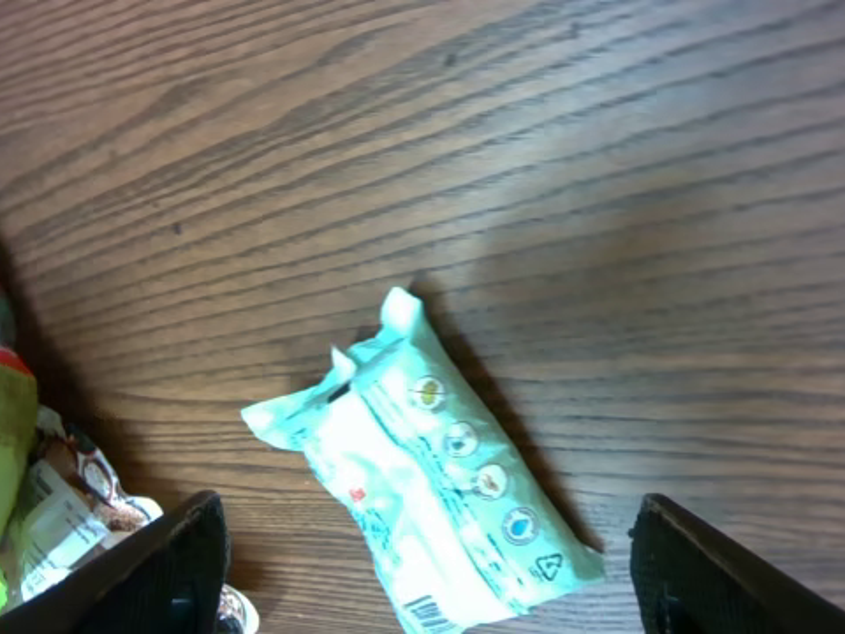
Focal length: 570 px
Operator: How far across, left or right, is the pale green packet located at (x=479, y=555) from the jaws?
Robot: 0.018 m to the right
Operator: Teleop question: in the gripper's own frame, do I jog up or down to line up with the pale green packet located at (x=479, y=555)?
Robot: down
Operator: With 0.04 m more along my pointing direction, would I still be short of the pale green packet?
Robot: yes
